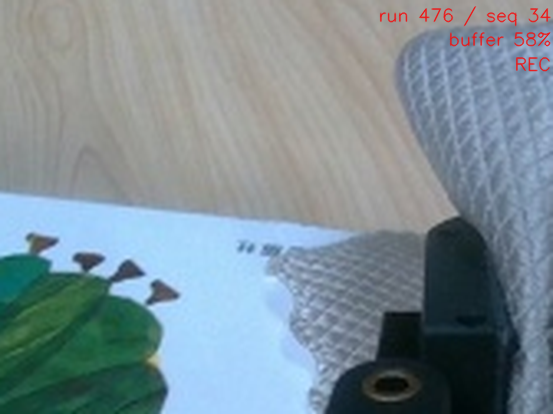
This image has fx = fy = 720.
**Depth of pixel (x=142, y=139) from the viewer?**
Approx. 300 millimetres

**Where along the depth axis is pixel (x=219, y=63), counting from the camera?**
Approx. 314 millimetres

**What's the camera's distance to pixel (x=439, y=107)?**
Approx. 112 millimetres

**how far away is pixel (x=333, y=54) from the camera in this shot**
Approx. 309 millimetres

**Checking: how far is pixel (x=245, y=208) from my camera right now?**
Approx. 279 millimetres

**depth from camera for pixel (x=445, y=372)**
Approx. 76 millimetres

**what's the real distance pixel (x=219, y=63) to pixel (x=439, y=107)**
Approx. 211 millimetres

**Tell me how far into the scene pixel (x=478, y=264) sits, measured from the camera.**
Approx. 90 millimetres

